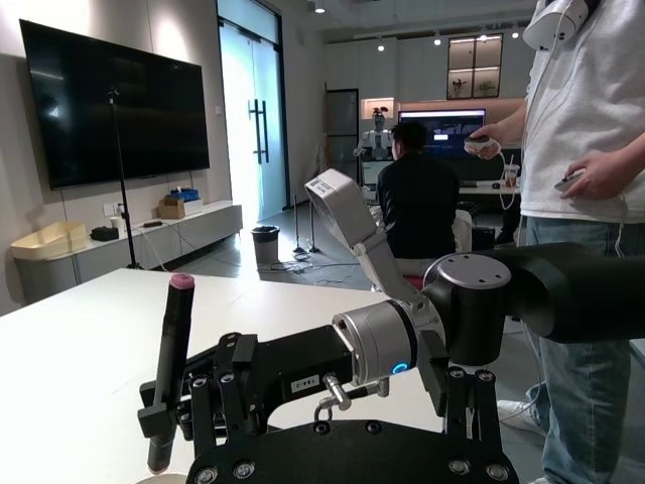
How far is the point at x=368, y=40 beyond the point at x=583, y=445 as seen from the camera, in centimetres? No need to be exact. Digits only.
477

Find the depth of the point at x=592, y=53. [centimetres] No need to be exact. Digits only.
78

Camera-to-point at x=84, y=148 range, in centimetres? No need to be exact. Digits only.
273

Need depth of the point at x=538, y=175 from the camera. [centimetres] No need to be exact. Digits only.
89

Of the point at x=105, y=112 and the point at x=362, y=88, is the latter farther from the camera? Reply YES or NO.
YES.

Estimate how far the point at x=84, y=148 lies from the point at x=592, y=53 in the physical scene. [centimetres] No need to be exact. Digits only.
295

